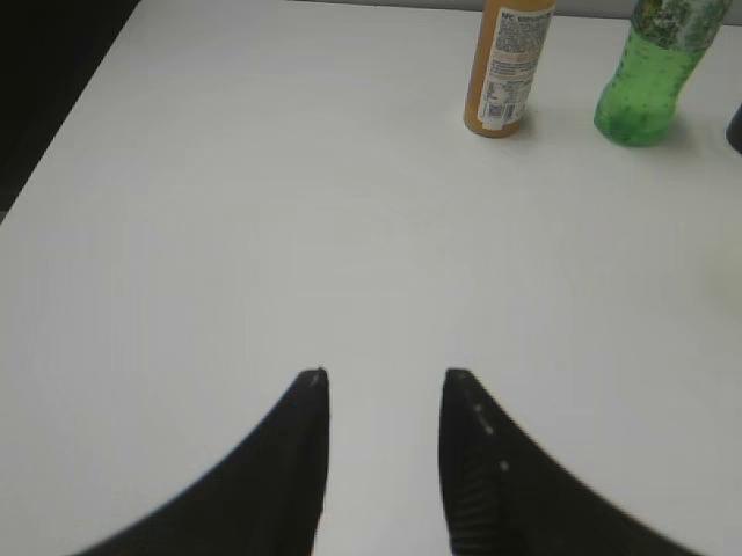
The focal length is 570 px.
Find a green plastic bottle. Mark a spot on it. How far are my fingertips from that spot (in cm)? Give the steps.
Where the fingertips would meet: pixel (384, 415), depth ≈ 12.0 cm
Green plastic bottle: pixel (674, 31), depth ≈ 40.9 cm
Ahead = object depth − fingertip depth = 40.9 − 12.0 = 28.9 cm
Right of the fingertips ≈ 21.2 cm
Down from the fingertips ≈ -19.6 cm
Distance = √(ahead² + right² + down²) = √(28.9² + 21.2² + (-19.6)²) = 40.9 cm
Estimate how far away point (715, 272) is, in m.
0.407
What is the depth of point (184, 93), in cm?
51.9
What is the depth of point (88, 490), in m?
0.304
